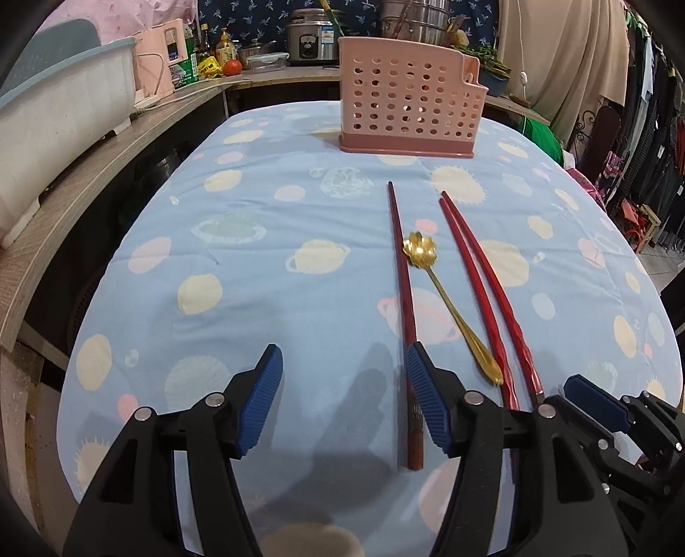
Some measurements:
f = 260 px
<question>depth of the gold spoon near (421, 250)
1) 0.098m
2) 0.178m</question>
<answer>2</answer>
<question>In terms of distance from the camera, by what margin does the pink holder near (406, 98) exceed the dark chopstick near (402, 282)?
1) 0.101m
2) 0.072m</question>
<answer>2</answer>
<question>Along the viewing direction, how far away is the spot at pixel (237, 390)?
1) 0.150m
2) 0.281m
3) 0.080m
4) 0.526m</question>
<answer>3</answer>
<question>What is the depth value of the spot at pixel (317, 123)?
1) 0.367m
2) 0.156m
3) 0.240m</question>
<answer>1</answer>
